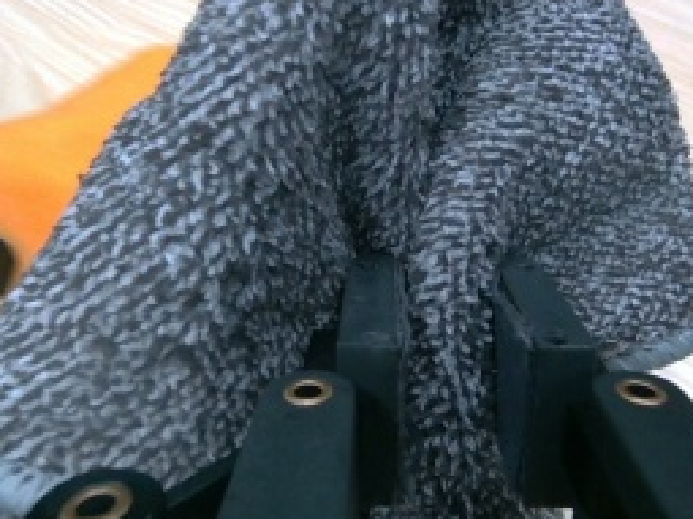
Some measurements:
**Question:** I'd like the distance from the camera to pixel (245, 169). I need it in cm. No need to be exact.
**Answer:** Maybe 8 cm.

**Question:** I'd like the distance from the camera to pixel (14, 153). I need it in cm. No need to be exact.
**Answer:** Maybe 13 cm.

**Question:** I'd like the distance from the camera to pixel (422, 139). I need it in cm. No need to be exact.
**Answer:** Maybe 9 cm.

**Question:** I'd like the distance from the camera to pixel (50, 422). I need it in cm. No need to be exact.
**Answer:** Maybe 8 cm.

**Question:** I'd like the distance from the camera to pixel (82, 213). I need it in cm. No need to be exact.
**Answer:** Maybe 8 cm.

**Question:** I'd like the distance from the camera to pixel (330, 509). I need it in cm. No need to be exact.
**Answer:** Maybe 5 cm.

